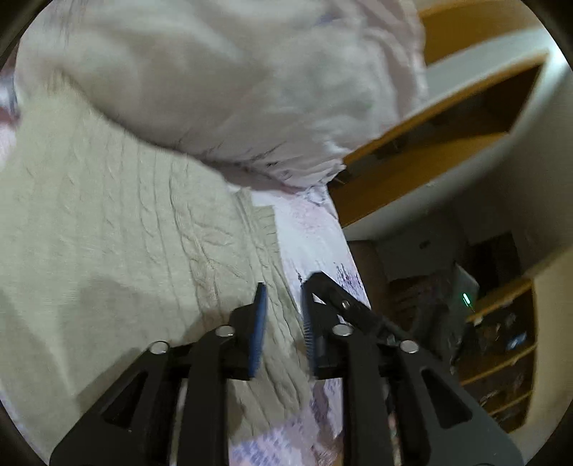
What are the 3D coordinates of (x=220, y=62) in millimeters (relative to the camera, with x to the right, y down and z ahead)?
(-48, -126, 122)

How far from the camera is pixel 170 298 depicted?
0.367 feet

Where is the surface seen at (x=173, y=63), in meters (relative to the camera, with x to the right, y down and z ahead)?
(-0.080, -0.121, 0.107)

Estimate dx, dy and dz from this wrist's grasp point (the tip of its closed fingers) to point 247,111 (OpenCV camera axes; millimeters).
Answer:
(-35, -146, 48)

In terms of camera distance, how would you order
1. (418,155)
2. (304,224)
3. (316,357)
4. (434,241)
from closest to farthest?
(316,357) < (304,224) < (418,155) < (434,241)

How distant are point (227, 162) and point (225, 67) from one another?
6.01 inches

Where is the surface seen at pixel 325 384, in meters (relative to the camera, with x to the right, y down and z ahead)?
(0.048, 0.180, 0.214)

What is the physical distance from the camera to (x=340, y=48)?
0.472 feet

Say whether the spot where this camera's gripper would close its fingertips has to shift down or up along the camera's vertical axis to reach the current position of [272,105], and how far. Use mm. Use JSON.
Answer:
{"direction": "up", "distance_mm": 153}

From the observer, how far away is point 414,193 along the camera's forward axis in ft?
4.900

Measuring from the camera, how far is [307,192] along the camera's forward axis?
44.4 centimetres

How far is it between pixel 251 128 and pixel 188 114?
0.067m

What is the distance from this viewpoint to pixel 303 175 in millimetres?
364

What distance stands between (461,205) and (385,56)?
390.5 cm

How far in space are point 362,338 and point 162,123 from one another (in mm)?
213

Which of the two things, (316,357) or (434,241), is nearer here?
(316,357)

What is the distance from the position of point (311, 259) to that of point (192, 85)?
274 mm

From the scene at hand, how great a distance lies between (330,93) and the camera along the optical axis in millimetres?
189

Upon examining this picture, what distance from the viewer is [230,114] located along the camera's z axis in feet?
0.580

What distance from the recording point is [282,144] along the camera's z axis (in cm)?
25.2

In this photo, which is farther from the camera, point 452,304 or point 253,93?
point 253,93

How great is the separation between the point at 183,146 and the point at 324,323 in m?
0.218

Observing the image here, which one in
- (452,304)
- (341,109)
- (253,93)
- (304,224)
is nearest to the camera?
(452,304)

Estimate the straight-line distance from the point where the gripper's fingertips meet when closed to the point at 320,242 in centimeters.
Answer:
26.0

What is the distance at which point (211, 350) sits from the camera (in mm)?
65

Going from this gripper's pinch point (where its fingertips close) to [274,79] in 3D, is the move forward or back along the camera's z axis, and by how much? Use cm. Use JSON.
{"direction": "forward", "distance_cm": 2.2}

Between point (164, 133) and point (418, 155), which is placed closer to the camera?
point (164, 133)
